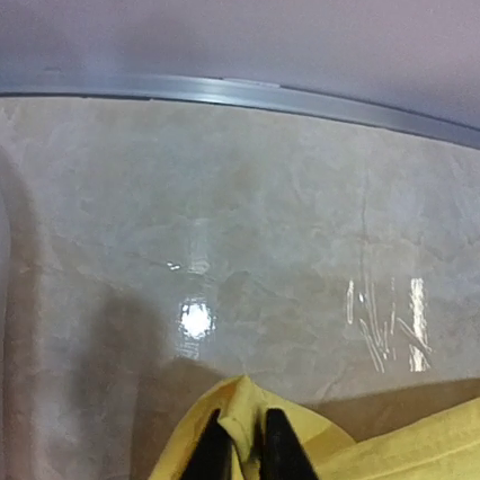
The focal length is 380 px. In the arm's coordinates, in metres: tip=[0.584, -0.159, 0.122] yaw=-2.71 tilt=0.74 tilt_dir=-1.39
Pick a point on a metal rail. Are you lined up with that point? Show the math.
Metal rail: pixel (261, 91)
Spot straight below the gripper: (248, 425)
Offset right in the image ≈ 0.036 m
Offset up in the image ≈ 0.193 m
Image right, in the arm's axes = (cos(yaw), sin(yaw)) = (cos(-2.71), sin(-2.71)) = (-0.908, -0.418)
Image up, in the arm's axes = (-sin(yaw), cos(yaw)) = (0.418, -0.908)
Move = offset right × image right + offset up × image up = 0.036 × (-0.908, -0.418) + 0.193 × (0.418, -0.908) = (0.048, -0.190) m
Target = tip + move = (0.584, -0.159) + (0.048, -0.190) = (0.632, -0.349) m
Distance to move = √(0.048² + (-0.190)²) = 0.196 m
Lined up (within 0.02 m)? 0.196 ≥ 0.02, so no
